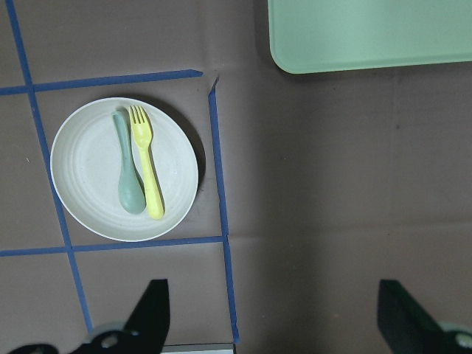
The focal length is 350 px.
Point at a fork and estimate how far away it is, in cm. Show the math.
Pixel: (138, 117)
Opposite edges: (136, 105), (158, 218)
Apparent span = √((158 - 136)² + (218 - 105)²) = 115 px
Actual span ≈ 16.0 cm
Distance = focal length · actual span / apparent span = 350 · 16.0 / 115 = 48.7 cm
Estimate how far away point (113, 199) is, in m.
0.500
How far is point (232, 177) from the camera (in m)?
0.487
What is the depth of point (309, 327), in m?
0.560
